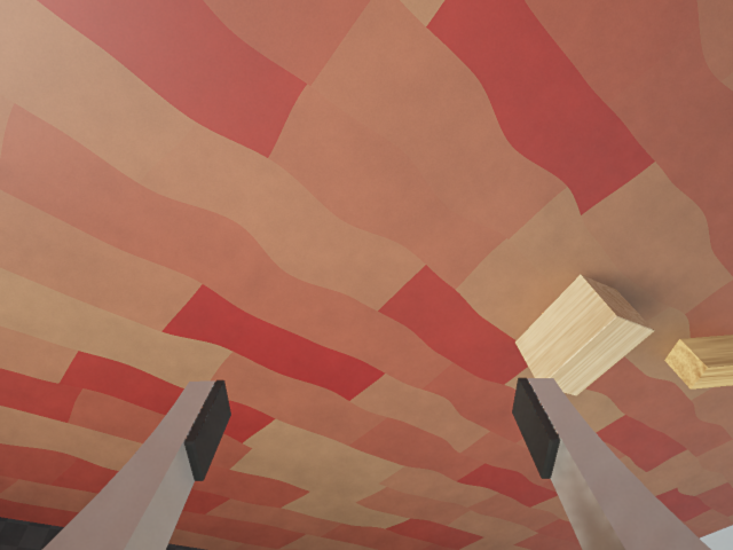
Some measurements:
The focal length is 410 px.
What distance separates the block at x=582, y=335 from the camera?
299 mm
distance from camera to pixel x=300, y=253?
274 mm
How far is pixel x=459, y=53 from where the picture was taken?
211 mm
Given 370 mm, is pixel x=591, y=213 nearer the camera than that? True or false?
true
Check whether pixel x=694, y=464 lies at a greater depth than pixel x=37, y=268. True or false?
true
